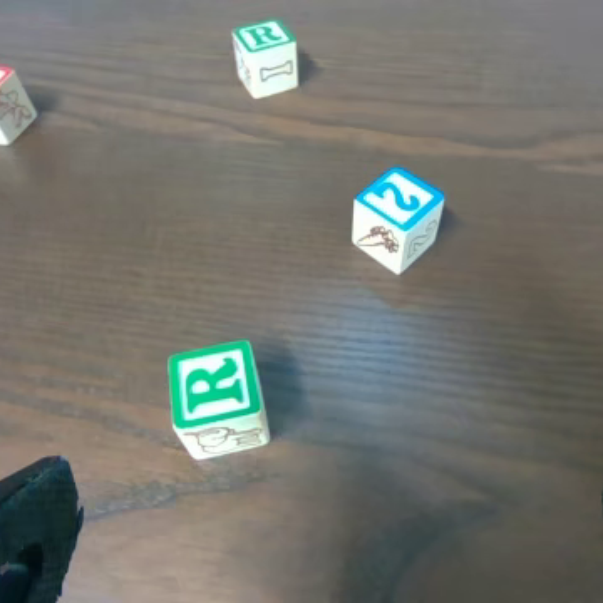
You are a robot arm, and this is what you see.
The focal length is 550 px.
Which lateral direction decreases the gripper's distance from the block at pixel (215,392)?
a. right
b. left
b
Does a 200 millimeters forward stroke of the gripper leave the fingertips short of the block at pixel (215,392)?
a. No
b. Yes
a
